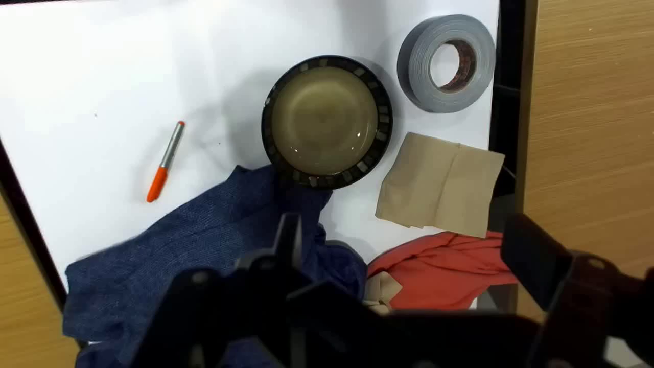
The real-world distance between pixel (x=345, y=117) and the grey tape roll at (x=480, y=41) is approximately 23.7 centimetres.
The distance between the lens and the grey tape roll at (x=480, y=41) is 57.9 centimetres.
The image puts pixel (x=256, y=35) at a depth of 53.7 centimetres.
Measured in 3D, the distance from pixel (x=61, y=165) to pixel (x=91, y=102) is 10.6 centimetres.
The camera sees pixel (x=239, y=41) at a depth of 53.4 centimetres.
